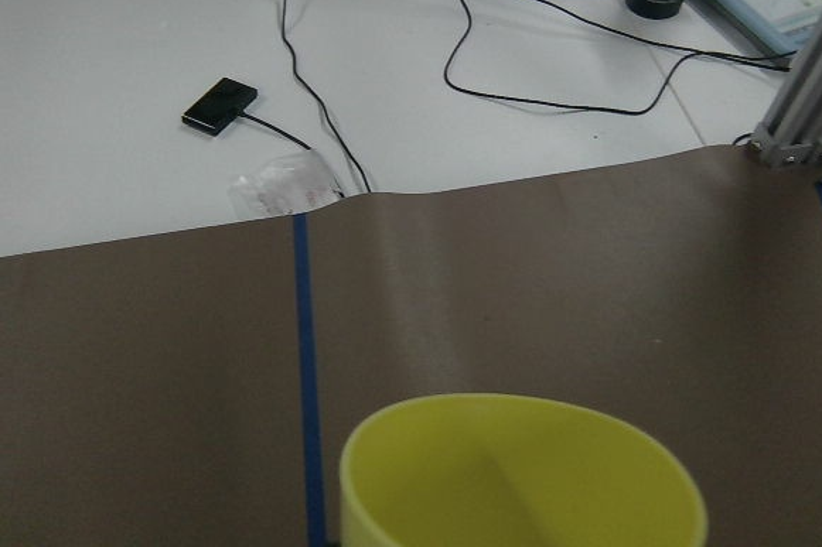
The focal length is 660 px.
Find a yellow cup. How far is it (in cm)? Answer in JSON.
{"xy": [450, 469], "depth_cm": 16.7}
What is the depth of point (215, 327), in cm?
44.7
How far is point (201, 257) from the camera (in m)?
0.48
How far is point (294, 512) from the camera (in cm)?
37.2
